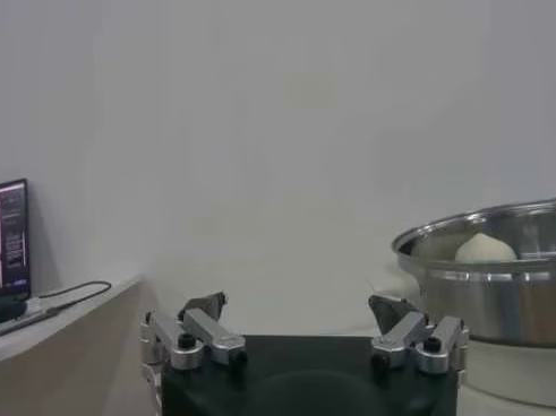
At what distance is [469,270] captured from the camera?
0.32 meters

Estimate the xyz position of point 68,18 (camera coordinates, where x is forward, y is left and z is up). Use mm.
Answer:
(798, 447, 404)

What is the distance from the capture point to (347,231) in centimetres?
74.2

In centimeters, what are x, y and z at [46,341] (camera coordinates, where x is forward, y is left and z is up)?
(83.4, 51.7, -30.0)

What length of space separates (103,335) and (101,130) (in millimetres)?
447

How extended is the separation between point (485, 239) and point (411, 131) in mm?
285

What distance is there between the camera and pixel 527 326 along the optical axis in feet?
0.98

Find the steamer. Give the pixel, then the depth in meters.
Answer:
(532, 283), 0.292 meters

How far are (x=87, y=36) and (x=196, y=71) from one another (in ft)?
0.83

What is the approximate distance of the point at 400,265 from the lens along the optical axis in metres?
0.41

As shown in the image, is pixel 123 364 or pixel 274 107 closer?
pixel 274 107

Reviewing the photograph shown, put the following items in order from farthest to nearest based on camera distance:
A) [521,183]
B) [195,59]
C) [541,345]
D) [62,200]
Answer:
[62,200], [195,59], [521,183], [541,345]

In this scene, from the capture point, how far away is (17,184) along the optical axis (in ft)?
2.68

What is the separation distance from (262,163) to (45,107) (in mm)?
496

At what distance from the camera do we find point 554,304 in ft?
0.94

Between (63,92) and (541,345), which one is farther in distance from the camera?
(63,92)

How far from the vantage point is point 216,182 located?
77.2cm

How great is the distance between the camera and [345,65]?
0.72 m
